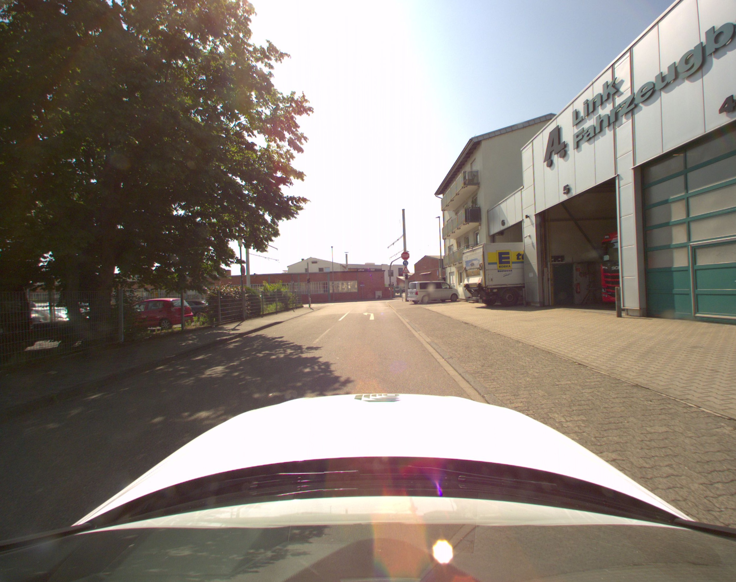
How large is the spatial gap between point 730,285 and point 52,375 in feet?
49.4

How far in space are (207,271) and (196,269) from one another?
73.8 inches

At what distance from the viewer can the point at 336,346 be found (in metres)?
7.56

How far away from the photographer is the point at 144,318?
8.70 m

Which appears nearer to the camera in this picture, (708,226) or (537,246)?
(708,226)

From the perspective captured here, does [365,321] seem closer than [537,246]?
Yes

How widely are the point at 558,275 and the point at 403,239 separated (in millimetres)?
16577

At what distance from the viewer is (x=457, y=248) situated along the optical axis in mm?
26623

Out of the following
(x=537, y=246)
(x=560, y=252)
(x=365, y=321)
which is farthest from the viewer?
(x=560, y=252)

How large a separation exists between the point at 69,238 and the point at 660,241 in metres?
15.5

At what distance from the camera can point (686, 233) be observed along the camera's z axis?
24.9 feet

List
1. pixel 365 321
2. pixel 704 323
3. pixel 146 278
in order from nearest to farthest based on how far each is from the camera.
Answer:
pixel 704 323, pixel 146 278, pixel 365 321

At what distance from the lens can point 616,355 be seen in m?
5.04

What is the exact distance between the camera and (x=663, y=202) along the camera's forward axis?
818 cm

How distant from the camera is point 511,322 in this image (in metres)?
9.62

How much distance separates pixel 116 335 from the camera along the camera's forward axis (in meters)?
7.97

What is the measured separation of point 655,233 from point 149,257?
53.1 ft

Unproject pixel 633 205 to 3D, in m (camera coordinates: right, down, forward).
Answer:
(8.37, -2.64, 8.85)

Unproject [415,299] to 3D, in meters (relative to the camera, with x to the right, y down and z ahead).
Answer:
(3.65, 0.87, 23.90)

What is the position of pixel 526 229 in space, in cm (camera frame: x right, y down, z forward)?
(837, -322, 1503)

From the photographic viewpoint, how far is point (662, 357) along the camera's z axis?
468cm

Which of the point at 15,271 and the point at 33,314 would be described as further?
the point at 15,271

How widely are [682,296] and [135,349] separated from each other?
1538 cm
